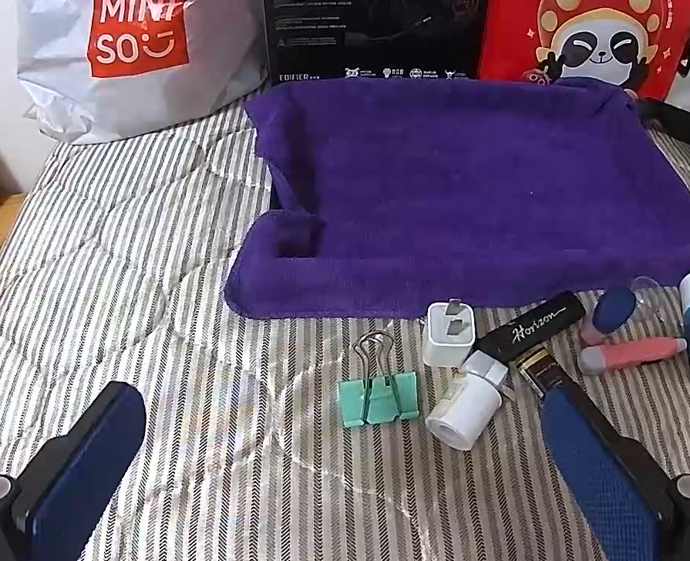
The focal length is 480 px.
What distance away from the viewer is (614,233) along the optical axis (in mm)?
322

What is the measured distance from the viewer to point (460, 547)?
20.4 cm

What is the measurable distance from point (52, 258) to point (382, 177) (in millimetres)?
268

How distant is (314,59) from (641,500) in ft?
1.437

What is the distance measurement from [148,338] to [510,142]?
1.086 ft

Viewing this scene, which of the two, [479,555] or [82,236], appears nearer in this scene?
[479,555]

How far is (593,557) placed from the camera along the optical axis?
191 millimetres

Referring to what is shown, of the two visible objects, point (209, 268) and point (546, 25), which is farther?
point (546, 25)

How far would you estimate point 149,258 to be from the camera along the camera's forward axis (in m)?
0.319

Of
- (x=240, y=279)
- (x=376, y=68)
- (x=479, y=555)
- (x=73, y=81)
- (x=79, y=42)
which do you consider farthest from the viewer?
(x=376, y=68)

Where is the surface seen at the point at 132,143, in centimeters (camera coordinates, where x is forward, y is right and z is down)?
(40.0, -20.0, -12.6)

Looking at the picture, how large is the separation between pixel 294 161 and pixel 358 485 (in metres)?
0.227

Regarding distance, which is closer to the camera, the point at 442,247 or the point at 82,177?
the point at 442,247

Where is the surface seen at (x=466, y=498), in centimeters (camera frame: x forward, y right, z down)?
(21.9, 6.2, 11.3)

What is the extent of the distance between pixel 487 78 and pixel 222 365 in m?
0.361

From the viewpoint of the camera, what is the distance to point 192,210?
34.6 centimetres

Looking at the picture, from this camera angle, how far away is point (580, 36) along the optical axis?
1.199ft

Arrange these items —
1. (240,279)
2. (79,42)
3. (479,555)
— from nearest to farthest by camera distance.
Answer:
(479,555)
(240,279)
(79,42)

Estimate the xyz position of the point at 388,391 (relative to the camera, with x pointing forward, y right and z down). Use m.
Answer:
(0.244, 0.023, 0.059)

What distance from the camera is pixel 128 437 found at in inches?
3.89

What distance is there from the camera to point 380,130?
393 mm

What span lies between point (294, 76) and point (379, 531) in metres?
0.396

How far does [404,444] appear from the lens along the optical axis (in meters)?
0.240
